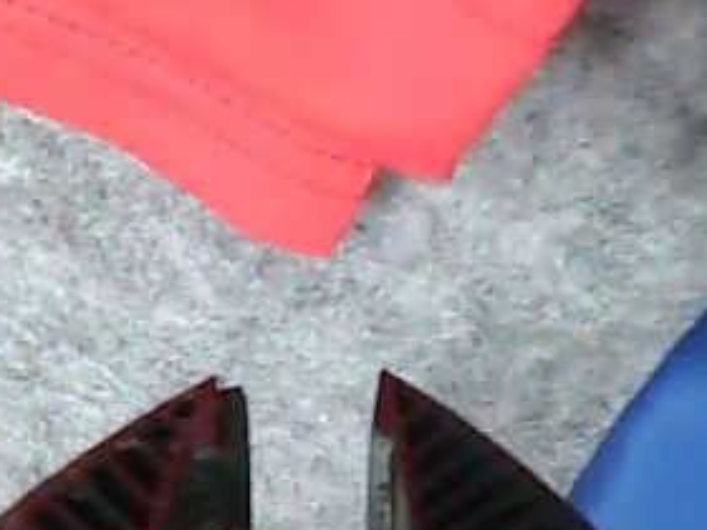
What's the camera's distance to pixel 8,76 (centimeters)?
15.2 cm
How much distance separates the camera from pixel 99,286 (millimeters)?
187 mm
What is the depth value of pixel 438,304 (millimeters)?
176 mm
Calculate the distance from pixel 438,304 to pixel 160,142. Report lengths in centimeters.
5.2 cm
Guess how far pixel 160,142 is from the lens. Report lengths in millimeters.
149 mm
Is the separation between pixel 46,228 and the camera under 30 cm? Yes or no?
Yes
